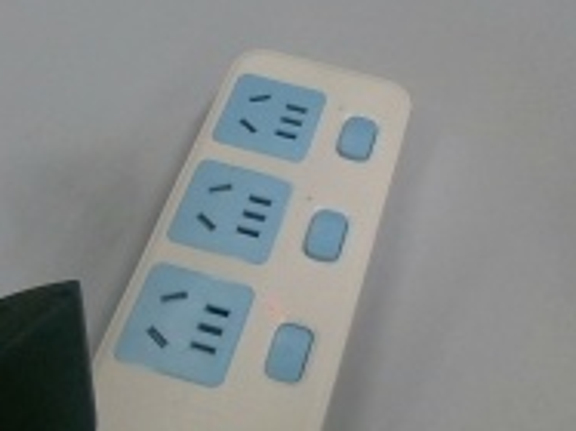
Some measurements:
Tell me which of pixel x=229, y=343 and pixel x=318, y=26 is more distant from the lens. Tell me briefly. Pixel x=318, y=26, by depth.
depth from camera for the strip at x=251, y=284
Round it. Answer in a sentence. It's about 0.21 m away.
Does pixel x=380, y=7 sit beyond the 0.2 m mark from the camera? yes
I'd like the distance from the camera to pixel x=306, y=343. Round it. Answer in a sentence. I'd estimate 0.20 m.
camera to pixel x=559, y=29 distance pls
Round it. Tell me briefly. 0.31 m, roughly.
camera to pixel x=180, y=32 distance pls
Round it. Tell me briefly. Depth: 0.31 m.
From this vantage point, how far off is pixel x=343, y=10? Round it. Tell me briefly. Depth: 0.32 m.
